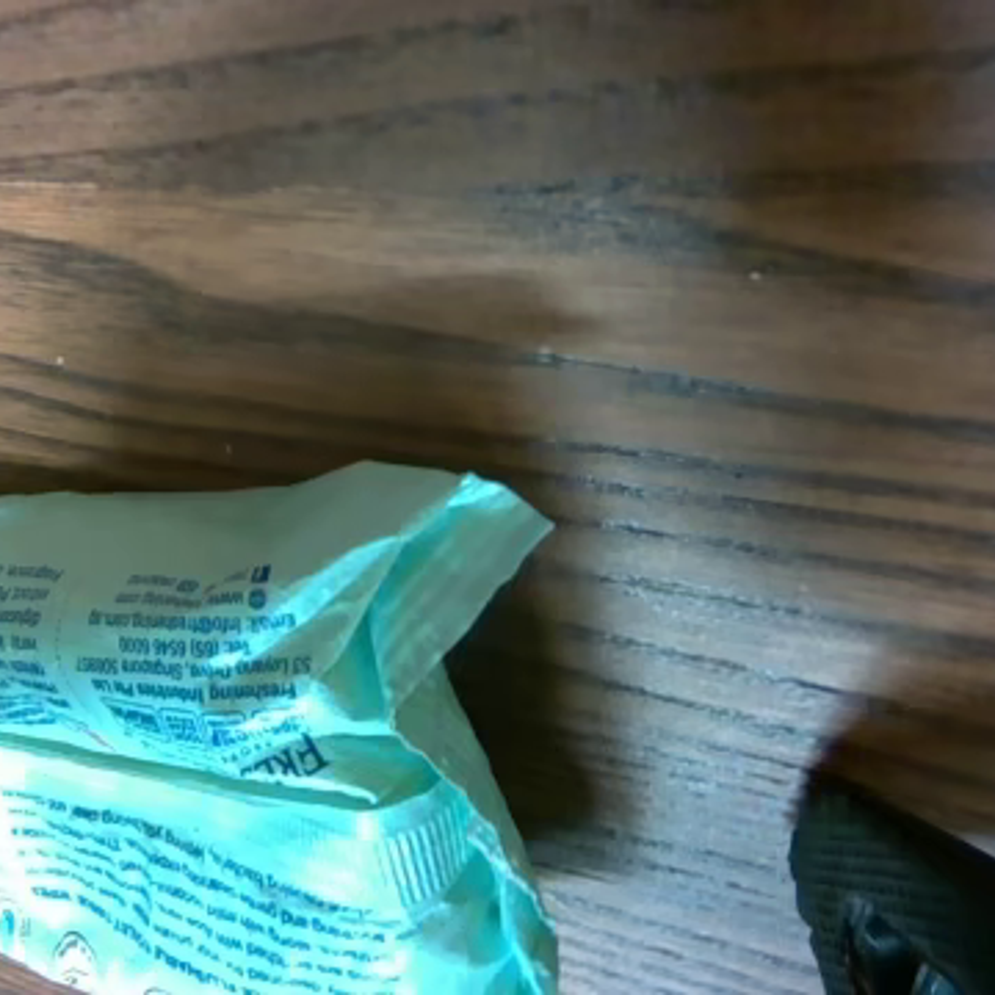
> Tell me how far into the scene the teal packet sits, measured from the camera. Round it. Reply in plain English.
Looking through the camera, the teal packet is about 0.08 meters away.
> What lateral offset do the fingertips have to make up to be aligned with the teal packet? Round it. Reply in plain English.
To be in line with the teal packet, the fingertips should slide 0.02 meters left.
